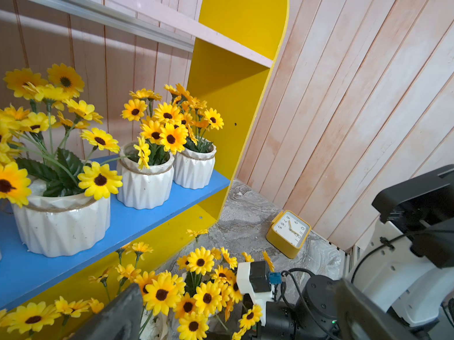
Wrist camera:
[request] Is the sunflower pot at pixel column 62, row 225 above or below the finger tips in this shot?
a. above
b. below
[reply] a
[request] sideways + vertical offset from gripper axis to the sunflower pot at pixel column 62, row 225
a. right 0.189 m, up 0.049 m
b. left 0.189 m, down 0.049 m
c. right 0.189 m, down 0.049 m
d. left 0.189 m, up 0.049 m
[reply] b
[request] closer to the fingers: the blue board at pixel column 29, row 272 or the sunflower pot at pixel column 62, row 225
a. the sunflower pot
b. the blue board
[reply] a
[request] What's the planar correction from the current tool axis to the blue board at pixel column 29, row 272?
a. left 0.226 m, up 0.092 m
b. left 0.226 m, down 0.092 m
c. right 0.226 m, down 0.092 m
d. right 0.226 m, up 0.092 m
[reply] b
